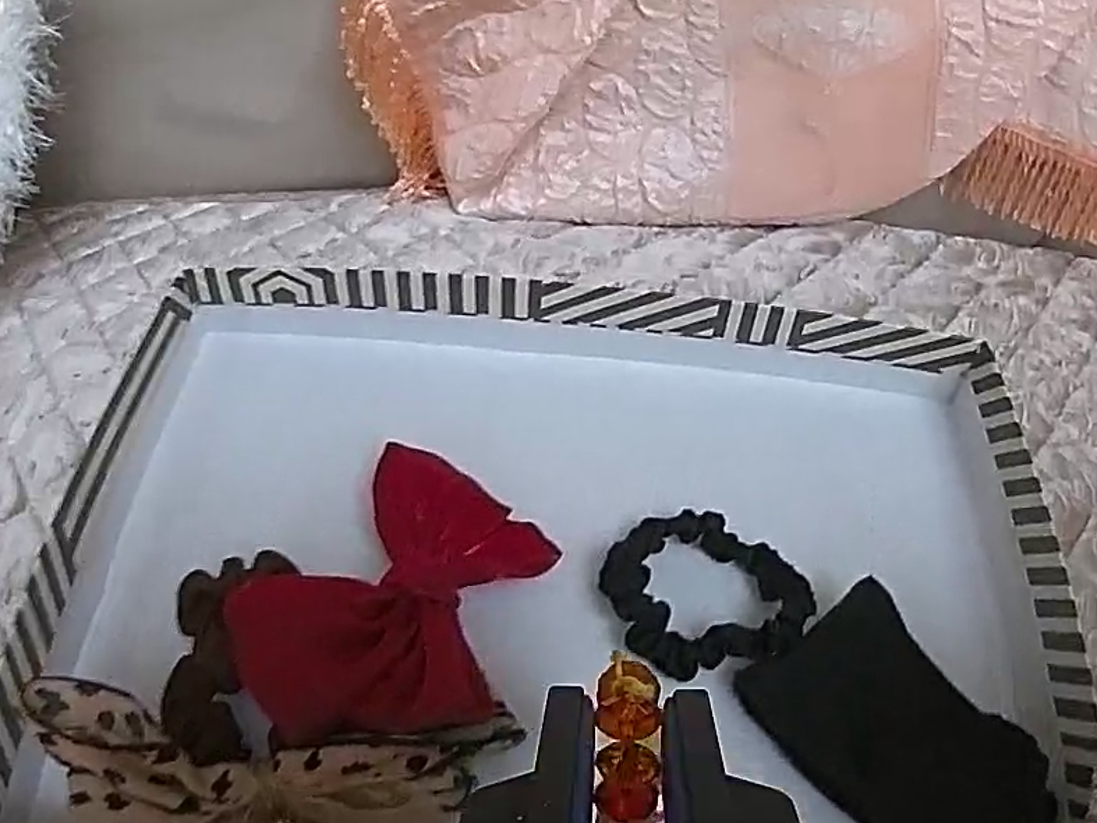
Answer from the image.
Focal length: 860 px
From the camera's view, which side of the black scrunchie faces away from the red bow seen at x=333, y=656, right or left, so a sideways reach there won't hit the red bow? right
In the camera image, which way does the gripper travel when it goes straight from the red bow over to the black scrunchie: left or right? right
